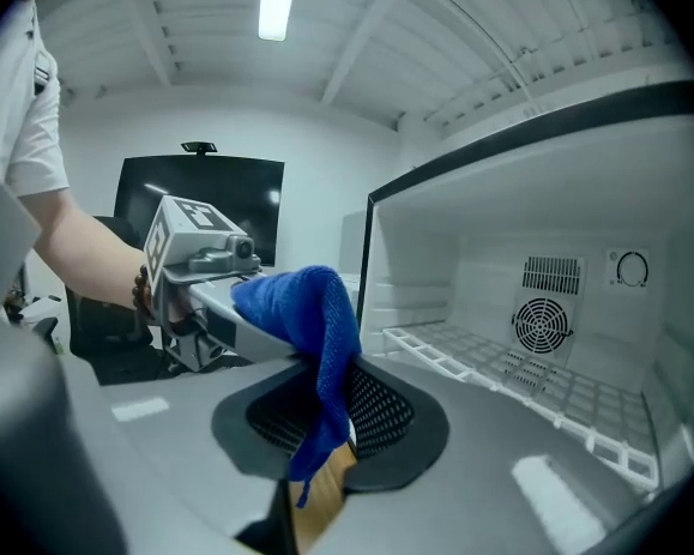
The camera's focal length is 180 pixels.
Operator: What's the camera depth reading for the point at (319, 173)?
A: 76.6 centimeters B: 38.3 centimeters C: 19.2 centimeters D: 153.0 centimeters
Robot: D: 153.0 centimeters
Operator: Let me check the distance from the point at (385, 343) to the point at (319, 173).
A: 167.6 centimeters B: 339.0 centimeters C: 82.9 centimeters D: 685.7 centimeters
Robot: A: 167.6 centimeters
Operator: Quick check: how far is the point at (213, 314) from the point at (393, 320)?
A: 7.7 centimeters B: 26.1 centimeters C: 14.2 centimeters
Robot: B: 26.1 centimeters
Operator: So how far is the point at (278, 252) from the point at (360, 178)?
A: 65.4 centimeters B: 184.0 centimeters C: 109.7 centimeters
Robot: C: 109.7 centimeters
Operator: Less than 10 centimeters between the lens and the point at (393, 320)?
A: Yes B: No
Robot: B: No
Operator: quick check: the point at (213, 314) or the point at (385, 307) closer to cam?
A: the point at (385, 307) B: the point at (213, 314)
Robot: B: the point at (213, 314)
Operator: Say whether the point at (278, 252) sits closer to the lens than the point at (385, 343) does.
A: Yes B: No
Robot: B: No
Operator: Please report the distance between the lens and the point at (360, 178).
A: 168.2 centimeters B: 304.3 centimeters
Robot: A: 168.2 centimeters
